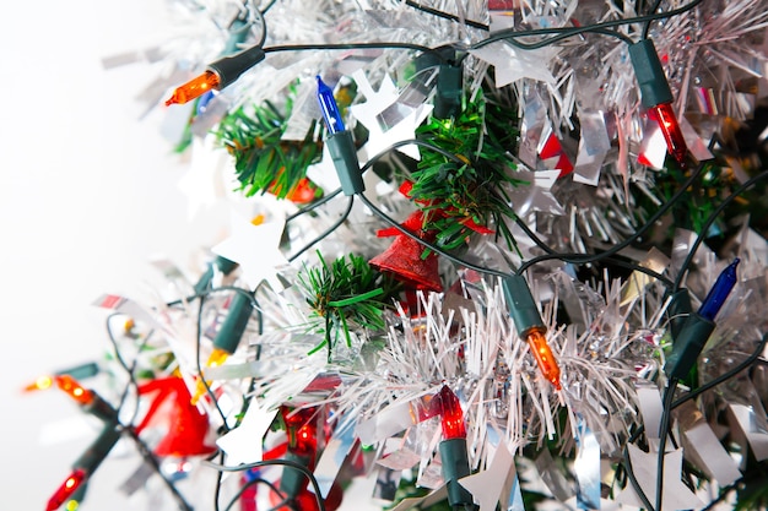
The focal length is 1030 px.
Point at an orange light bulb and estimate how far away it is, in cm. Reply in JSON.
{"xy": [544, 357], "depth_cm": 30.8}
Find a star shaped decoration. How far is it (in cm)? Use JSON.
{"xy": [378, 108], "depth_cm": 34.4}
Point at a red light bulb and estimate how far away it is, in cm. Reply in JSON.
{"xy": [670, 131], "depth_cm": 32.2}
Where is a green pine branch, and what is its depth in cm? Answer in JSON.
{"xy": [469, 178], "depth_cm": 33.4}
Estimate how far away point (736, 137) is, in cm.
41.4
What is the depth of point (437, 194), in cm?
33.3
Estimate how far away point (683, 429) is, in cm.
36.1
